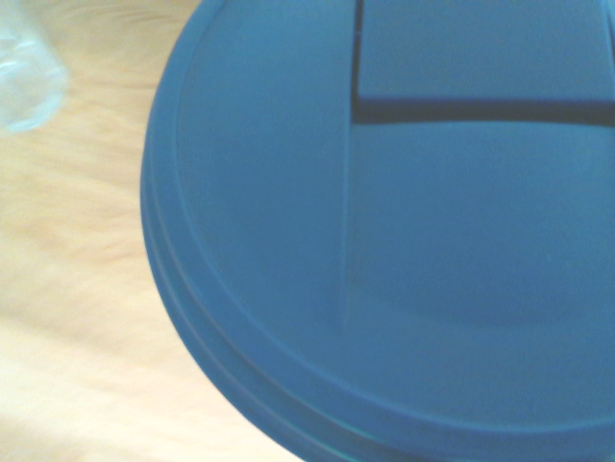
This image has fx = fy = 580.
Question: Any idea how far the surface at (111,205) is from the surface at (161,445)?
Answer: 16.8 cm

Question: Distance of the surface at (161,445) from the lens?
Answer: 38.3 cm

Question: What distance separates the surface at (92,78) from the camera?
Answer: 44.2 cm

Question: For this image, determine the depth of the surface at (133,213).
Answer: 41.9 cm

